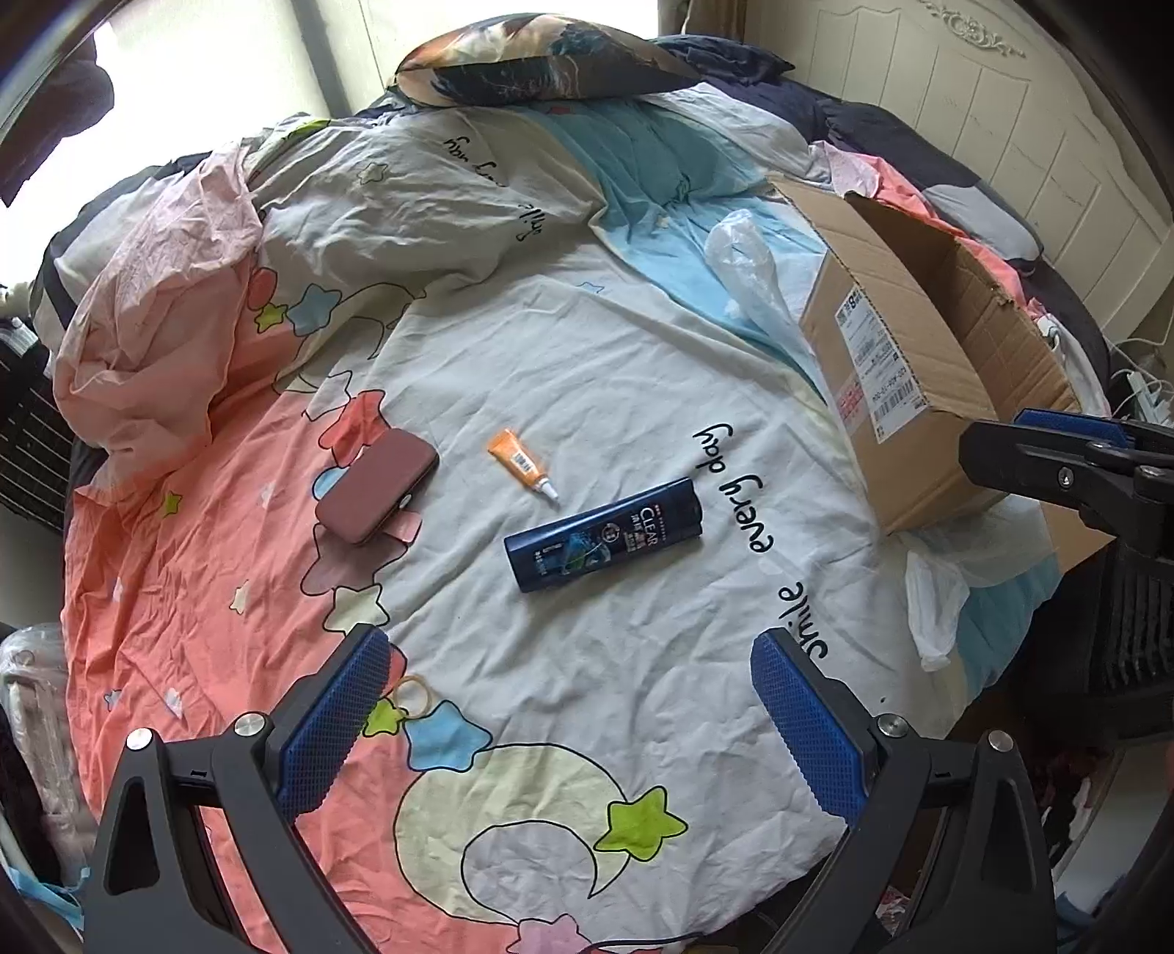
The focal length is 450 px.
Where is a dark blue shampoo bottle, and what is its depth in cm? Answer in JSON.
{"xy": [603, 533], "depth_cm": 29.4}
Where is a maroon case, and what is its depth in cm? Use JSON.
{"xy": [374, 496], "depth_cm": 33.0}
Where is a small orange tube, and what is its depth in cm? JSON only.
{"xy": [519, 464], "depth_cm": 34.8}
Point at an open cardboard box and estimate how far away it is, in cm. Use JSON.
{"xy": [909, 359], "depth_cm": 16.7}
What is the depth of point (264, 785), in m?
0.05
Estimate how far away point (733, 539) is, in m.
0.32
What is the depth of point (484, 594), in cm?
31.7
